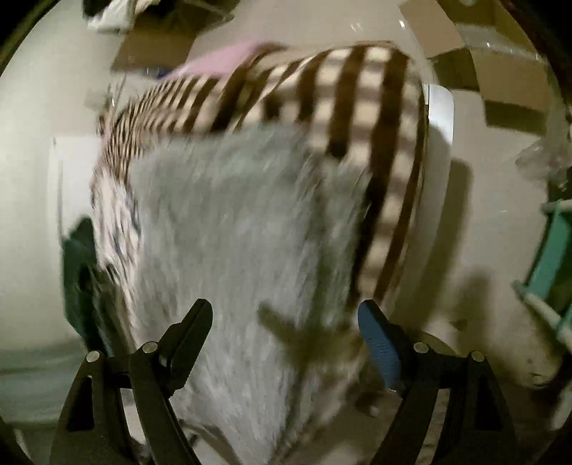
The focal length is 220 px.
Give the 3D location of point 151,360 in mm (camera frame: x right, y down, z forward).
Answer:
(-49, 43, 62)

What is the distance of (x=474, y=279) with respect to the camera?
0.110m

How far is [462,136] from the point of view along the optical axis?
0.105 meters

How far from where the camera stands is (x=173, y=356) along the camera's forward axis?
6.7cm

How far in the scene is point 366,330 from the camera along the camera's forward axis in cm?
9.9

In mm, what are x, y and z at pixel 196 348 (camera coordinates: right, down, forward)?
(-40, 47, 85)

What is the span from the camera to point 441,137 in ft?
0.379

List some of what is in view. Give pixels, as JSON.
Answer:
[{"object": "grey pants", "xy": [242, 229]}, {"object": "pink cloth", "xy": [225, 61]}]

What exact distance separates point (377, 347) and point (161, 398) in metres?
0.087

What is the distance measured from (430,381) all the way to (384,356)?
2.7 centimetres

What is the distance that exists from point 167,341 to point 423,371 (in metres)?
0.098

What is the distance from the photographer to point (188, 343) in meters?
0.079

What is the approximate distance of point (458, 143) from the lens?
0.108m

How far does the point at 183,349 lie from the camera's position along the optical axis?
0.074 m

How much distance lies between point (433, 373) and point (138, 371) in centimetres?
10.2
